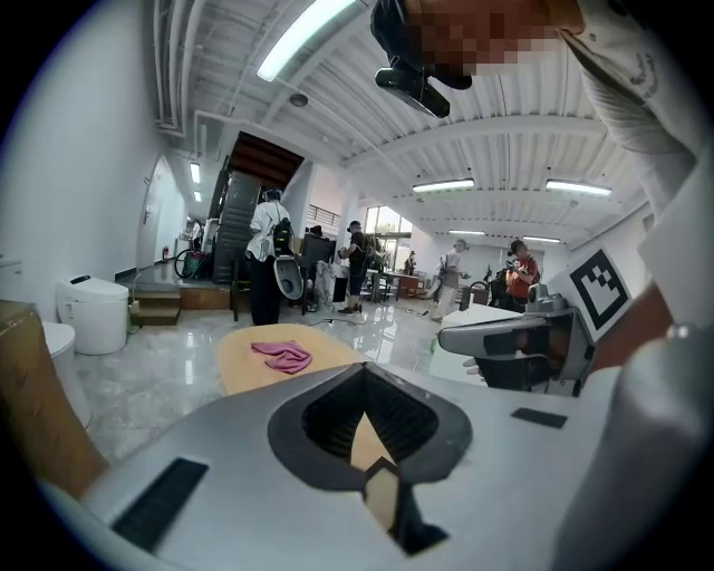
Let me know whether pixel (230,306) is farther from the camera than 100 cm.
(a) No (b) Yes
b
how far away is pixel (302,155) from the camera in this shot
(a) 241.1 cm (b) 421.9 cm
a
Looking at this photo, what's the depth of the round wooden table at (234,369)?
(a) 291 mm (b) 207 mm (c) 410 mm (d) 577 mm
c
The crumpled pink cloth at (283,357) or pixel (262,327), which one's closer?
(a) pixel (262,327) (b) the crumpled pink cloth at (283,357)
b
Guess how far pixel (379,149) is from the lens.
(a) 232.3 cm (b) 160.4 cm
a
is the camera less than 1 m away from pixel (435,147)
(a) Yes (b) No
b
